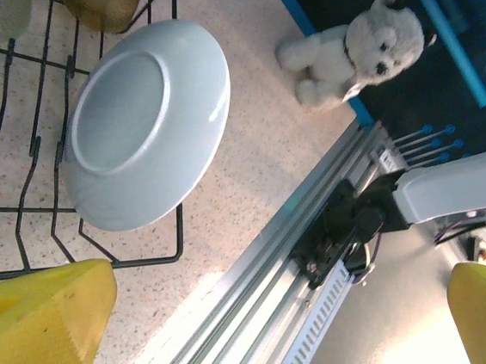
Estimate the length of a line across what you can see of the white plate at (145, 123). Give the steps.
Physical span ≈ 18.9 cm
Opposite edges: (106, 230), (187, 22)
Span in the image = √((187 − 106)² + (230 − 22)²) = 223 px
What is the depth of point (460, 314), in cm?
8.7
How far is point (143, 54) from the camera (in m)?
0.284
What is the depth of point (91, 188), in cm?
27.4
